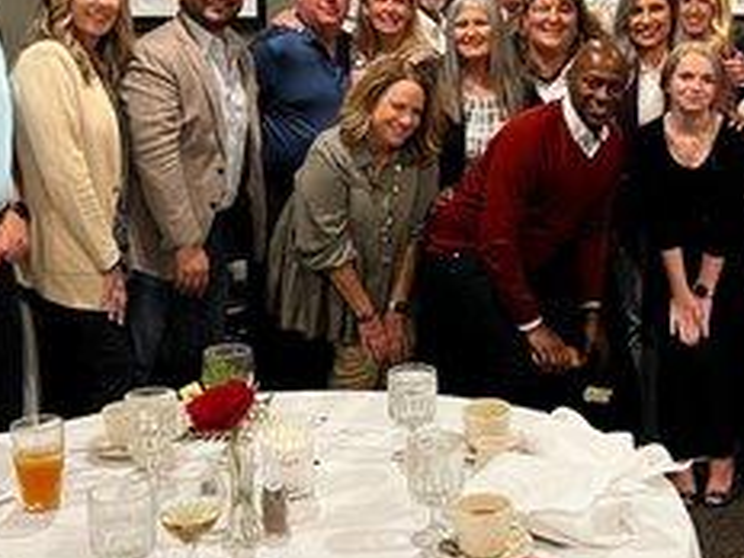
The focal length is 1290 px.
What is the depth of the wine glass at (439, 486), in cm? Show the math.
Endpoints: (431, 424), (431, 545)
Physical size ≈ 16.6 cm
Size in the image = 545 - 424 = 121 px
Distance from the camera = focal length × physical size / size in the image = 1290 × 16.6 / 121 = 177.0 cm
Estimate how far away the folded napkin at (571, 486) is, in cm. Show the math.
Endpoints: (493, 458), (651, 523)
Physical size ≈ 24.3 cm
Size in the image = √((651 - 493)² + (523 - 458)²) = 171 px
Distance from the camera = focal length × physical size / size in the image = 1290 × 24.3 / 171 = 183.3 cm
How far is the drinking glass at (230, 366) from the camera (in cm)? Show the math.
Endpoints: (202, 365), (254, 366)
Physical size ≈ 8.3 cm
Size in the image = √((254 - 202)² + (366 - 365)²) = 52 px
Distance from the camera = focal length × physical size / size in the image = 1290 × 8.3 / 52 = 205.9 cm
